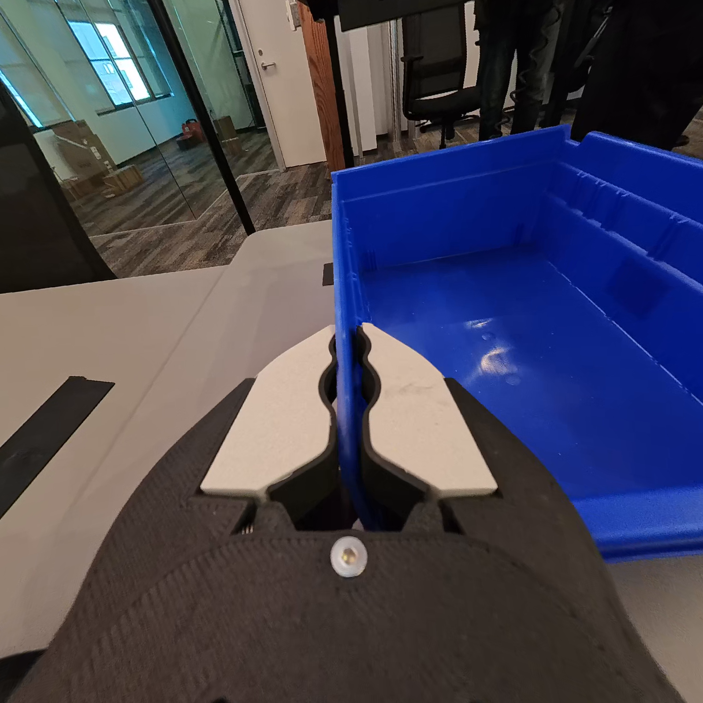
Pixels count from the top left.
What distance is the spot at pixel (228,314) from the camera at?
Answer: 0.32 m
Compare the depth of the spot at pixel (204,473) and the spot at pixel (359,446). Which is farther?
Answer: the spot at pixel (359,446)
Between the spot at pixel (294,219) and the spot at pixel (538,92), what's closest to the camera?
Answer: the spot at pixel (538,92)
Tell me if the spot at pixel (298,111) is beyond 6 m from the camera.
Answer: no
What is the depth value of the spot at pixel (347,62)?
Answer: 2.83 m
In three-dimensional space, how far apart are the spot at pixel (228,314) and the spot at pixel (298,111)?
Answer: 3.84 m
